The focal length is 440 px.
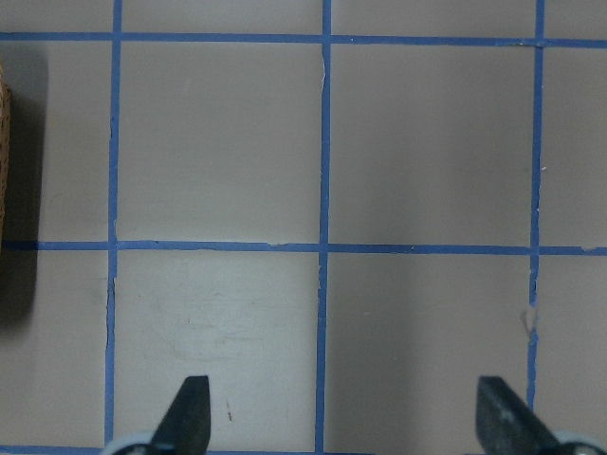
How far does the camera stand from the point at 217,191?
0.495 meters

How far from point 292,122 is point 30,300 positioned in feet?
1.168

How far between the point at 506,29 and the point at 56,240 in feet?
1.803

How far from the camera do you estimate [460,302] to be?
507 mm

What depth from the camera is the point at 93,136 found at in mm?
489

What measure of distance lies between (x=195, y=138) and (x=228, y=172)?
5.1cm

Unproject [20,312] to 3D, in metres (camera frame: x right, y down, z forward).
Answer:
(-0.329, 0.096, 0.501)

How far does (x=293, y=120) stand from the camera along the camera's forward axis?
1.609ft

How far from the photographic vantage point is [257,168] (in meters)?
0.494

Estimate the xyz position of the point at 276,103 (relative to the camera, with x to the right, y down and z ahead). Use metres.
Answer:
(-0.038, -0.137, 0.489)

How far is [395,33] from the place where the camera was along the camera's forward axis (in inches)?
19.06

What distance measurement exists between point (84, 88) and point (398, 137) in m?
0.349

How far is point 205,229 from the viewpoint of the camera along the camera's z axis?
1.633 feet

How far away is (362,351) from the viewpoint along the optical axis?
20.02 inches

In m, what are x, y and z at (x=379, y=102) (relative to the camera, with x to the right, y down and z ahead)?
(0.075, -0.138, 0.490)

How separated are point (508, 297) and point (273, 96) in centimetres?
34.9

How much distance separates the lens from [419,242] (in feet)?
1.647

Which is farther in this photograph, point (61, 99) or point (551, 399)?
point (551, 399)

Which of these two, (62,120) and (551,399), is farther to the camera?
(551,399)

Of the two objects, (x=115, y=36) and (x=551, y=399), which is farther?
(x=551, y=399)

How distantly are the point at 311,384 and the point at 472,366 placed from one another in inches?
7.37
